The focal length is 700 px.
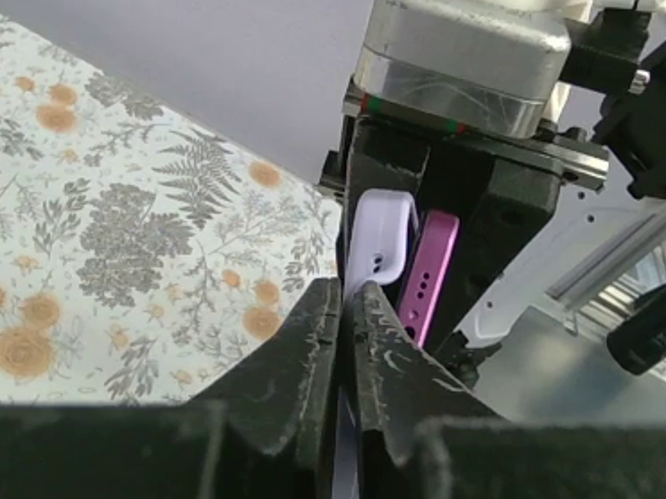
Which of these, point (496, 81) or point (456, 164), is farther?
point (456, 164)

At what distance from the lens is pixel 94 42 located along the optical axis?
85.8 cm

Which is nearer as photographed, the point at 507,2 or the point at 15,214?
the point at 507,2

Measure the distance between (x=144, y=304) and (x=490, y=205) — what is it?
0.493 m

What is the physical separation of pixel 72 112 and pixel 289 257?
0.279 metres

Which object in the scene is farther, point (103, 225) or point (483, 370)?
point (483, 370)

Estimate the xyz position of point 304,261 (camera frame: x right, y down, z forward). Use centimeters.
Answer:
(-3.1, 1.2, 77.6)

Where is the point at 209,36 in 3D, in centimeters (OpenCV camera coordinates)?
(-14.8, -25.6, 82.9)

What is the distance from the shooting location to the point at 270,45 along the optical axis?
0.824 meters

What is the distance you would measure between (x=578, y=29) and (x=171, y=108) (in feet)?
2.445

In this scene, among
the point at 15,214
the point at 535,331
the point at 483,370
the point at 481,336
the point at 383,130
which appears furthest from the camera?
the point at 535,331

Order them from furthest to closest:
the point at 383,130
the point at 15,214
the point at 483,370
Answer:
the point at 483,370, the point at 15,214, the point at 383,130

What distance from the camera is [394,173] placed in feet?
0.641

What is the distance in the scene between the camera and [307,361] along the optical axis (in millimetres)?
104

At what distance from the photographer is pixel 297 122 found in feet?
2.905

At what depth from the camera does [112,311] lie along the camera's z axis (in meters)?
0.617

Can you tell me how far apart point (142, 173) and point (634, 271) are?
0.812 metres

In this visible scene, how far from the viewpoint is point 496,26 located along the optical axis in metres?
0.137

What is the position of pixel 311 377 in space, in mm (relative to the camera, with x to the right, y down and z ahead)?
(-3, 18, 98)

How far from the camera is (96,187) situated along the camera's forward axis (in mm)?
694

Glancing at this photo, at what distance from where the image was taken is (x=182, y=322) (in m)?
0.647

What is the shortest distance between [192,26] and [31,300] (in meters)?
0.399

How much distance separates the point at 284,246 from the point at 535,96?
25.20 inches
